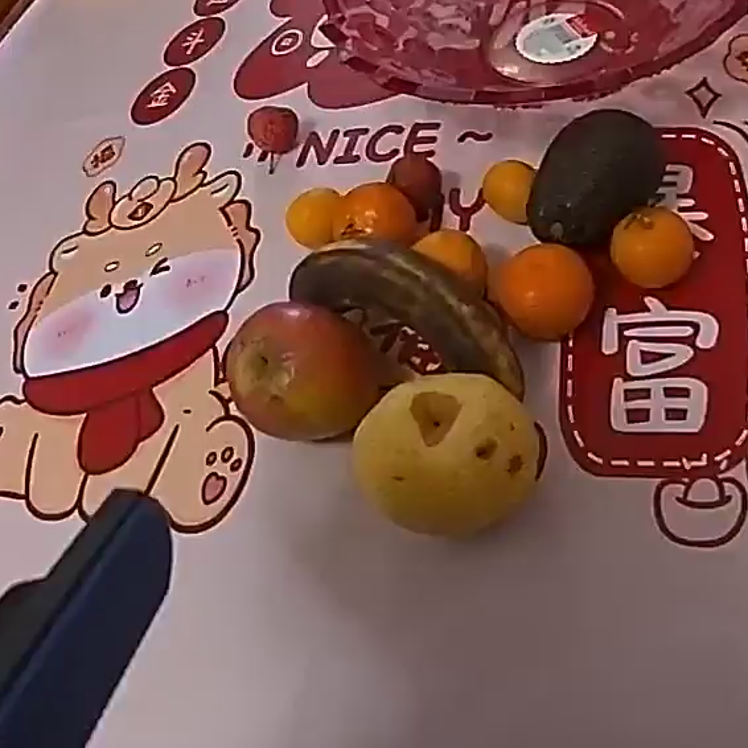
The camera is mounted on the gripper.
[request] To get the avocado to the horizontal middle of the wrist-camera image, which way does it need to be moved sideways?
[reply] left
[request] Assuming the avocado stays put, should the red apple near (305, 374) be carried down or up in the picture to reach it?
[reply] up
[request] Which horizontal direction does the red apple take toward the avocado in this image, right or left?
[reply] right
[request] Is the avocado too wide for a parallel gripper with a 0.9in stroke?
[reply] yep
